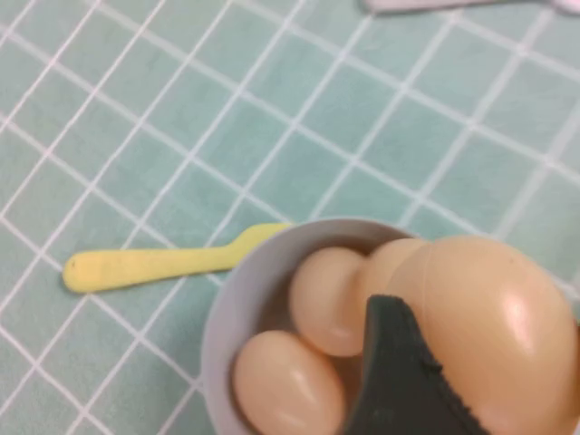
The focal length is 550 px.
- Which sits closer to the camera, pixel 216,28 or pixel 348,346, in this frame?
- Going with pixel 348,346.
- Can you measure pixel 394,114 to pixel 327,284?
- Roughly 113 mm.
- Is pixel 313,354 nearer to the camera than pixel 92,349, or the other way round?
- Closer: pixel 313,354
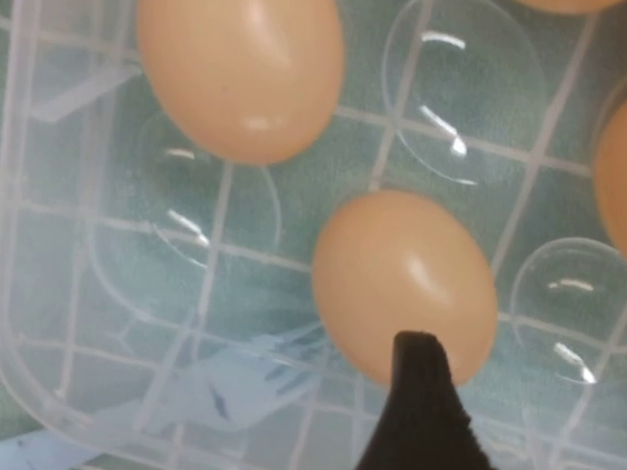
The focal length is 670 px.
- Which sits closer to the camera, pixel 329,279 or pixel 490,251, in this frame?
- Going with pixel 329,279.
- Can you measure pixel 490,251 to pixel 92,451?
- Roughly 145 mm.
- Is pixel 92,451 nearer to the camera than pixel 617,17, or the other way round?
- Closer: pixel 617,17
